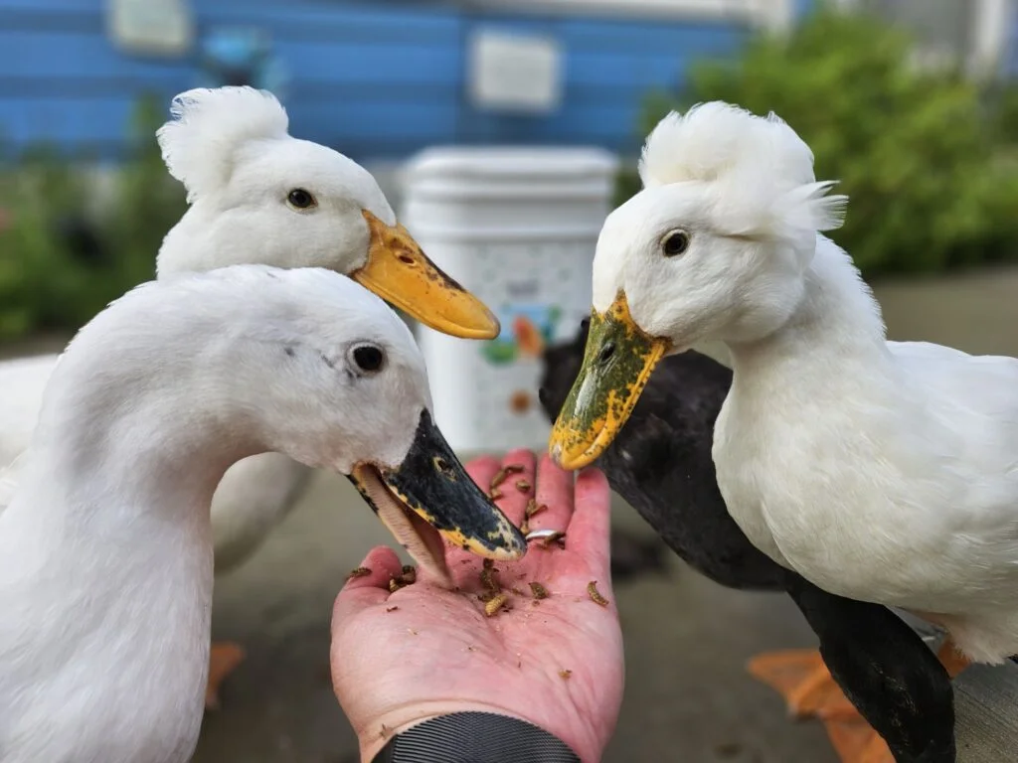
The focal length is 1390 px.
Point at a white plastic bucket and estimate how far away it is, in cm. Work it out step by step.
Location: (510, 271)
Edges: (485, 451), (520, 147)
Size in pixels = sqrt((520 - 485)^2 + (451 - 147)^2) = 306 px
Real size: about 39.6 cm
Depth = focal length * real size / size in pixels = 1390 * 39.6 / 306 = 179.9 cm
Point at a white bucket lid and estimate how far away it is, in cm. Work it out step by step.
Location: (509, 164)
Edges: (406, 166), (617, 162)
Size in pixels = sqrt((617 - 406)^2 + (166 - 162)^2) = 211 px
Real size: about 27.3 cm
Depth = focal length * real size / size in pixels = 1390 * 27.3 / 211 = 179.8 cm
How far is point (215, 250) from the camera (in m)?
1.12
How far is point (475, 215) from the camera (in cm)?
177.5
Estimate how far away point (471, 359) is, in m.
1.80
